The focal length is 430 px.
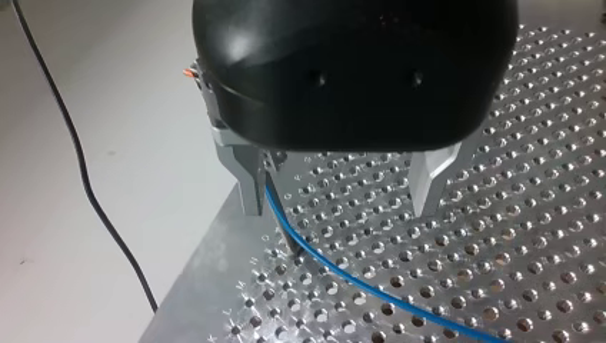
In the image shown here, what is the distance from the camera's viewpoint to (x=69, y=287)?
1.120 m

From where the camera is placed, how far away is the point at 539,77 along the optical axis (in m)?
0.379

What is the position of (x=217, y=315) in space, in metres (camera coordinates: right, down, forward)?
(-0.062, 0.090, 0.302)

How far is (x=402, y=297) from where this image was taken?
0.947 ft

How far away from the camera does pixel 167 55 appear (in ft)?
5.525

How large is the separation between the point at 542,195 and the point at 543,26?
0.196m

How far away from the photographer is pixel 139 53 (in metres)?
1.712

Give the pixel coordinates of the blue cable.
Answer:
(375, 293)

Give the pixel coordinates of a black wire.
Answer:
(85, 177)

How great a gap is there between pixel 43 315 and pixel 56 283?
8.4 centimetres

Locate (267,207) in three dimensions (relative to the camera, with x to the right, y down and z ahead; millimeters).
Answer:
(-32, 18, 346)

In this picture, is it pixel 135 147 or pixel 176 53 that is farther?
pixel 176 53

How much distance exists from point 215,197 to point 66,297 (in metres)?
0.449

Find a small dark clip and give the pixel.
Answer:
[289, 240]

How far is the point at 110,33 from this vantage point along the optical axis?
5.981 feet

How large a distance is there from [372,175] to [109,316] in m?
0.943

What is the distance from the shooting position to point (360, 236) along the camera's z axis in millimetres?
319

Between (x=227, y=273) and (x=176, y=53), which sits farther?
(x=176, y=53)

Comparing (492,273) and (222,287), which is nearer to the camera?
(492,273)

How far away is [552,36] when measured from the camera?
407 millimetres
